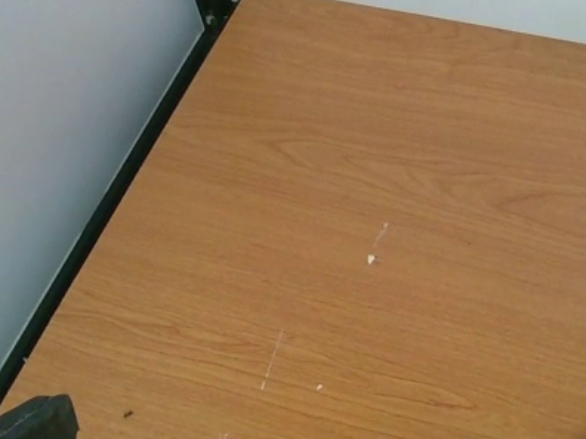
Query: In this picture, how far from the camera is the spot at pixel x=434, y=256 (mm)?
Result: 446
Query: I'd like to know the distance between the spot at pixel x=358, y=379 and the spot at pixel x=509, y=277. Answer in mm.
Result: 139
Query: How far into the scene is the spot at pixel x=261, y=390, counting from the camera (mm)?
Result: 409
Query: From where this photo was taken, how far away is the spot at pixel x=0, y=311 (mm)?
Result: 490
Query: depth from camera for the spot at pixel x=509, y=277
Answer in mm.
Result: 429
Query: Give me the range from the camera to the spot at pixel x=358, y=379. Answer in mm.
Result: 405
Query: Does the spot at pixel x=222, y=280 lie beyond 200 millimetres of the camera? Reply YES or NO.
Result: YES
